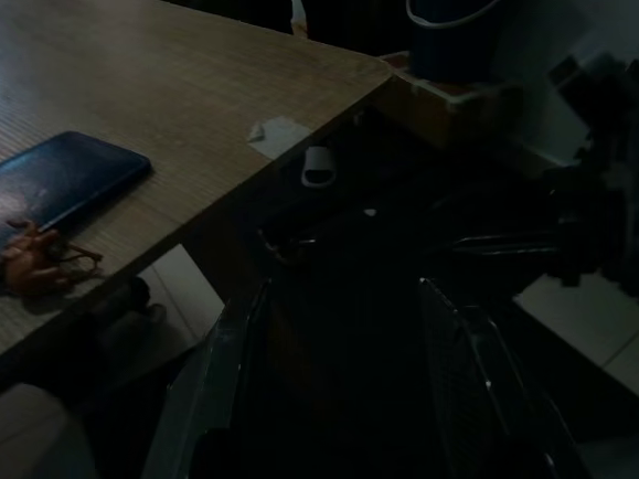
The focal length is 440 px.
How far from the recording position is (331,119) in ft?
0.951

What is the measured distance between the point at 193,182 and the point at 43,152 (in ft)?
0.307

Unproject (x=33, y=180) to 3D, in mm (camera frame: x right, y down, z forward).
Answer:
(-153, -32, 233)

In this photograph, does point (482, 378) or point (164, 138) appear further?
point (164, 138)

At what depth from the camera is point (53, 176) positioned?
235 mm

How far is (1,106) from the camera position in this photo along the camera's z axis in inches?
11.90

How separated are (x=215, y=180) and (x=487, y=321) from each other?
0.188 m

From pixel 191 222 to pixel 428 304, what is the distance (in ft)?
0.492

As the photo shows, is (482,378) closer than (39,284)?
Yes

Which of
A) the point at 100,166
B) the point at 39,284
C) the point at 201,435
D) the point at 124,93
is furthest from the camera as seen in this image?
the point at 124,93

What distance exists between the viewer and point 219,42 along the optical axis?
1.258 feet

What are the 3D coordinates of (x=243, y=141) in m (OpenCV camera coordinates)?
(-0.047, -0.060, 0.269)

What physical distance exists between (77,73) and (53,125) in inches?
3.23

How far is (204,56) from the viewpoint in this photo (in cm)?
36.1

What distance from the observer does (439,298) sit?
0.097 meters

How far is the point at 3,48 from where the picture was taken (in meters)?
0.380

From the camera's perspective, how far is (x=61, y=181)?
0.232 metres

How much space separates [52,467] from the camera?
0.839 metres

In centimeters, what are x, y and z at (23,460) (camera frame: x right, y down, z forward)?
(-58.2, 43.6, 85.0)

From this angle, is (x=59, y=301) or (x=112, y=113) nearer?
(x=59, y=301)

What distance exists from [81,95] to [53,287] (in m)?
0.186

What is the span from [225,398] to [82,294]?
15.1cm

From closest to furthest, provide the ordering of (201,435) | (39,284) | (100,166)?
(201,435) < (39,284) < (100,166)
